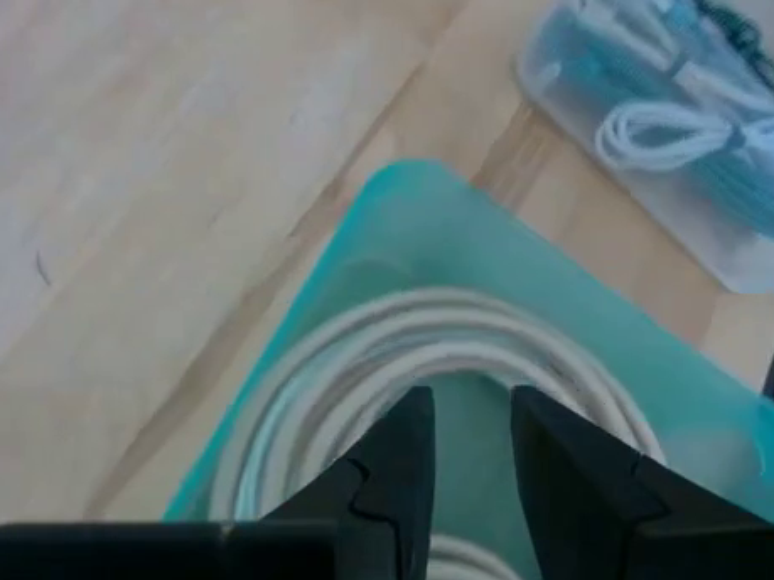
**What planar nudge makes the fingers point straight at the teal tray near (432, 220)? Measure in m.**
Needs 0.005 metres left and 0.013 metres up to point at the teal tray near (432, 220).

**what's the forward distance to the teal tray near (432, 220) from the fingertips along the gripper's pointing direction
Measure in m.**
Something like 0.130 metres.

